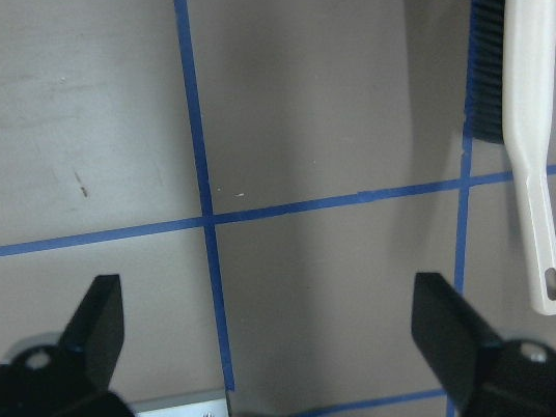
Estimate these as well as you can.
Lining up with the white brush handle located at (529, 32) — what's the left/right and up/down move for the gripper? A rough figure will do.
Move 199mm to the right and 94mm up to align with the white brush handle located at (529, 32).

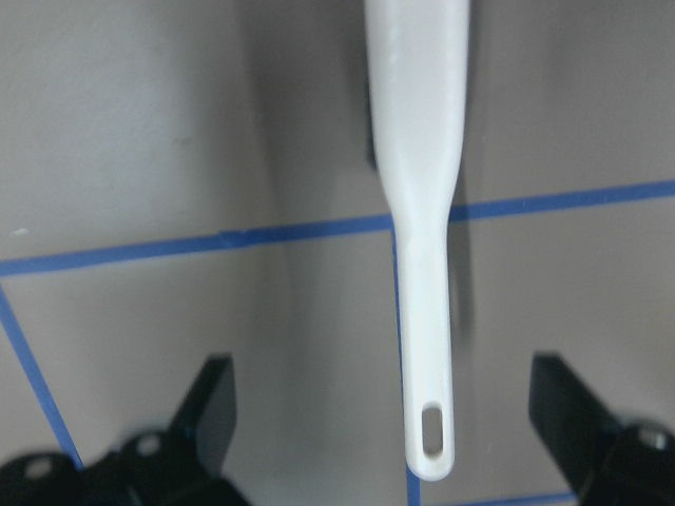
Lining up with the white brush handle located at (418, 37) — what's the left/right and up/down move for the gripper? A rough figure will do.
Move 13mm to the right and 109mm up to align with the white brush handle located at (418, 37).

